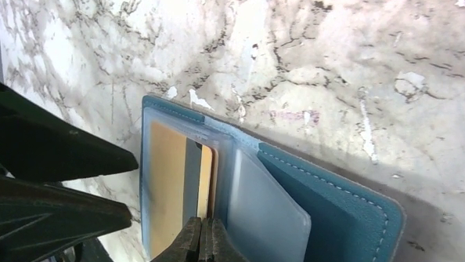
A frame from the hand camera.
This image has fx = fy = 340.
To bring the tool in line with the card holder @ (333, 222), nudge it right.
